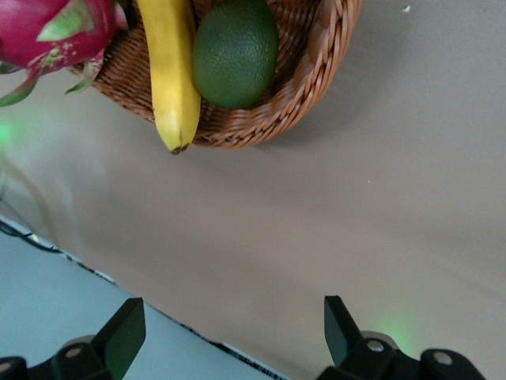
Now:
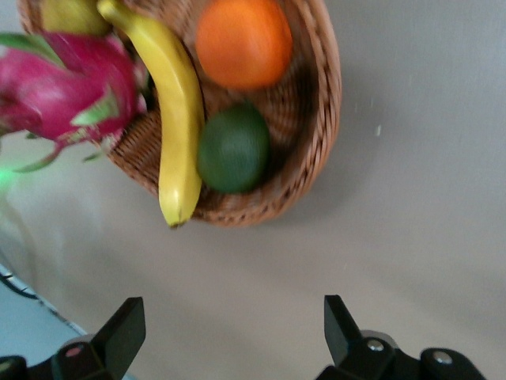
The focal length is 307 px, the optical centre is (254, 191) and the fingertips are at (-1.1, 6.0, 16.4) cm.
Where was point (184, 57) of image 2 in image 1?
out of view
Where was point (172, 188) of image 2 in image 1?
[168, 108]
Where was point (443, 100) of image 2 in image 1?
out of view
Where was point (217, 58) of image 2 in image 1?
out of view
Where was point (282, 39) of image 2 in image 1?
out of view
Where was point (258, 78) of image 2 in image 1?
out of view
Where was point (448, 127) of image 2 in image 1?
out of view
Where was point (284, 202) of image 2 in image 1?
[298, 108]
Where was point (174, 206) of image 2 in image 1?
[173, 128]
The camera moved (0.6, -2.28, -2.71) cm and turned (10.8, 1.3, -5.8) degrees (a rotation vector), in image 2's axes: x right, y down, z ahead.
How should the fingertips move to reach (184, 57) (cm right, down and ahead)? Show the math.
Same point in image 1: out of view, so can't triangulate
Depth ~ 28.7 cm
Right of the camera = (x - centre x) * depth / focal length = (184 - 254) * 28.7 / 307 = -6.5 cm
Down from the camera = (y - centre y) * depth / focal length = (57 - 191) * 28.7 / 307 = -12.5 cm
Offset = (right, down, depth) - fingertips = (-6.5, -12.5, 28.7) - (-1.1, 6.0, 16.4) = (-5.4, -18.5, 12.3) cm
Between the fingers? no
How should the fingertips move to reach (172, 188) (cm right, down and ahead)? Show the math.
Same point in image 1: (168, 108)
Lens distortion: small
Without the rotation = (168, 108) rotated by (-10.8, -1.3, 5.8) degrees = (169, 159)
Parallax in y = 159 - 188 = -29 px
Pixels from centre = 159 - 191 = -32 px
Depth = (focal length * move down - pixels from centre * move ahead) / parallax = (307 * (-2.28) - (-32) * (-2.71)) / (-29) = (-699.96 - 86.72) / (-29) = -786.68 / (-29) = 27.1 cm
Right of the camera = (x - centre x) * depth / focal length = (172 - 254) * 27.1 / 307 = -7.2 cm
Down from the camera = (y - centre y) * depth / focal length = (188 - 191) * 27.1 / 307 = -0.3 cm
Offset = (right, down, depth) - fingertips = (-7.2, -0.3, 27.1) - (-1.1, 6.0, 16.4) = (-6.1, -6.3, 10.7) cm
Between the fingers? no
